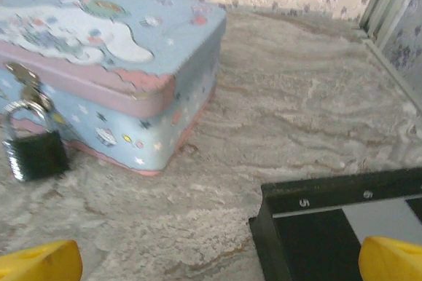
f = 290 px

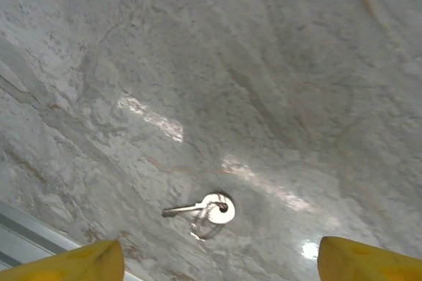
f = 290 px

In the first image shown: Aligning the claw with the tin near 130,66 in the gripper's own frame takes 2 in left and 2 in up.
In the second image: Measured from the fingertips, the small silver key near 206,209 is 2 in away.
